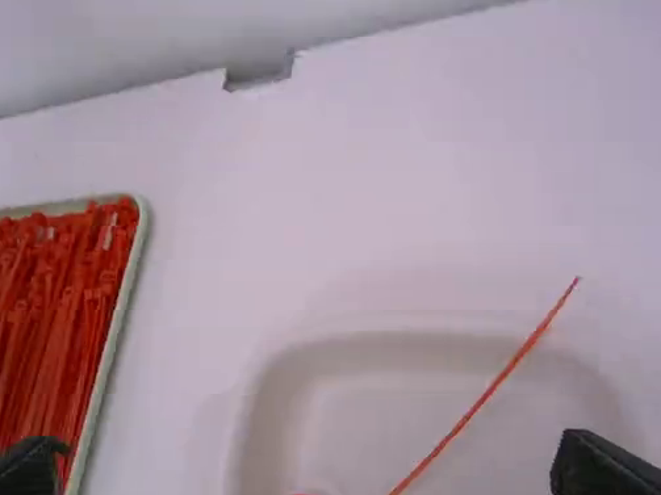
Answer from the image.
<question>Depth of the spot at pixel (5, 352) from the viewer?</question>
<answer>About 14.8 inches</answer>
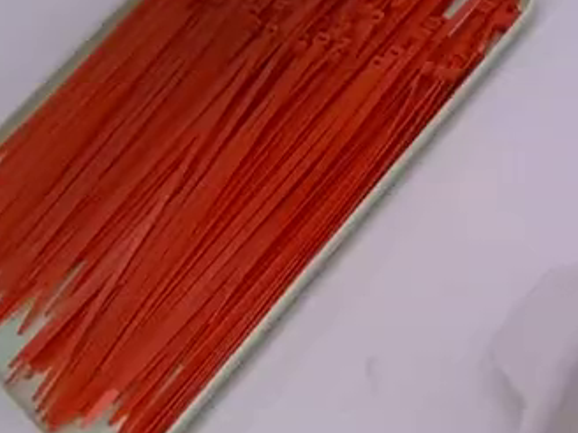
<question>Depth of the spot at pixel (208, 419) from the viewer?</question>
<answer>About 13.2 inches</answer>
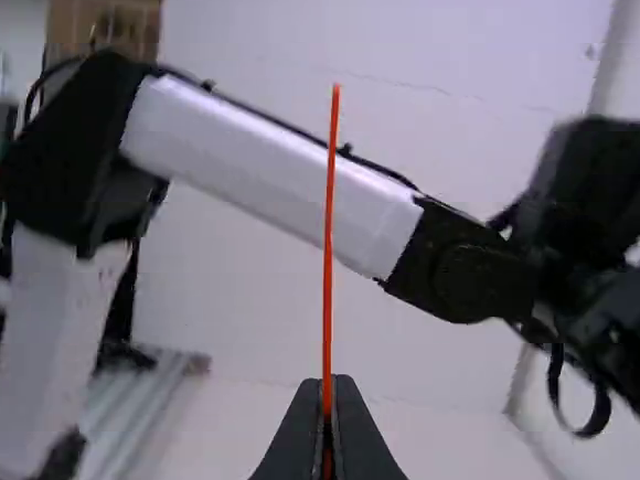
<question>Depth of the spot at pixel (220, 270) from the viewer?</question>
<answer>About 32.2 inches</answer>
